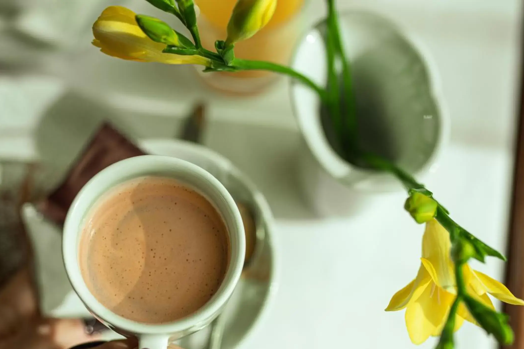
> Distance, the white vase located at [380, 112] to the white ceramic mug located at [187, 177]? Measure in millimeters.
156 mm
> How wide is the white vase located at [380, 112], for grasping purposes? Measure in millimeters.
92 mm
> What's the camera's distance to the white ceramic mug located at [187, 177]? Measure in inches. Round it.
16 in
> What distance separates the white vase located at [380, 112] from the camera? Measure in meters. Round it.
0.50 m
